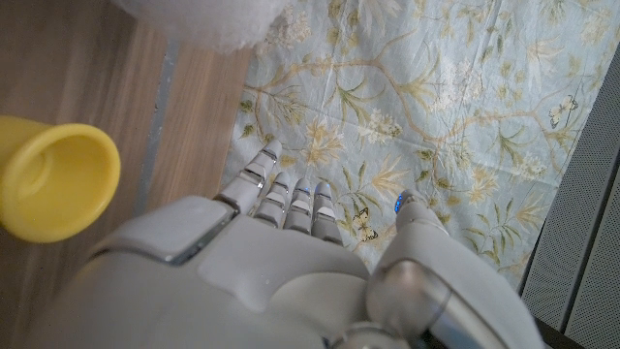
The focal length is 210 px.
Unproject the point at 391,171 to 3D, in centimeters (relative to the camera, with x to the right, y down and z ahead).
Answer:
(19.3, -2.5, 53.4)

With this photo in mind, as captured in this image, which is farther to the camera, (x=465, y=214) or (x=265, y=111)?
(x=465, y=214)

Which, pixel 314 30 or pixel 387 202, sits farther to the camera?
pixel 387 202

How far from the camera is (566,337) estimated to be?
989mm

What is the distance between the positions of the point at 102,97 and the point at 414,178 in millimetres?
561

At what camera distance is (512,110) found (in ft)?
1.772

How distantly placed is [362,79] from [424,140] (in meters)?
0.200

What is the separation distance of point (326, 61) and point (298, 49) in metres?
0.065

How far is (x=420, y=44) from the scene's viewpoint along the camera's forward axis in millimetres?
475

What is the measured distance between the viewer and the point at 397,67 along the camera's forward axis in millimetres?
480

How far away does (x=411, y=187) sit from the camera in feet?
1.790

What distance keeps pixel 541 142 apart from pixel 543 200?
15.0 cm

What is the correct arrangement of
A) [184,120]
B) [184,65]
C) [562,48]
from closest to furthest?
1. [184,65]
2. [184,120]
3. [562,48]

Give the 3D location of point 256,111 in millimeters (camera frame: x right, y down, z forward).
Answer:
(-128, -143, 477)

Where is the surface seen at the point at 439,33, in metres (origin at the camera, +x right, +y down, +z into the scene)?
(0.279, -0.305, 0.479)

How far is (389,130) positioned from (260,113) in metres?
0.304

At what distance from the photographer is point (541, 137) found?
1.841 ft

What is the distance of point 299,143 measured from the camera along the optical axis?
0.497 metres

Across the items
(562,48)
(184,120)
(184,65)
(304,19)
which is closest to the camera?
(184,65)

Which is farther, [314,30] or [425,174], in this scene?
[425,174]

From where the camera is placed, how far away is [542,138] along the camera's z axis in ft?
1.844

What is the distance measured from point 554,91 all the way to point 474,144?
0.786 feet

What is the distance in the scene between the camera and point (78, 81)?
0.133 metres
